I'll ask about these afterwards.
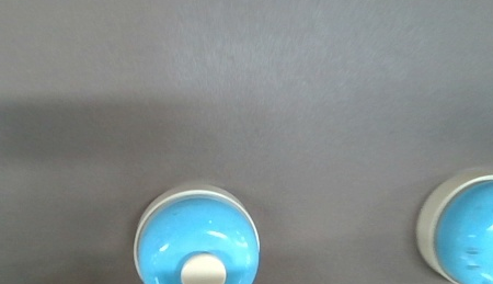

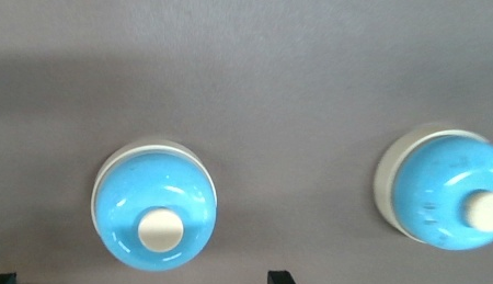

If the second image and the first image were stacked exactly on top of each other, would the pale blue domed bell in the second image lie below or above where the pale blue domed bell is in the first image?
Above
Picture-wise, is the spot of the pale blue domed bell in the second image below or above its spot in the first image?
Above
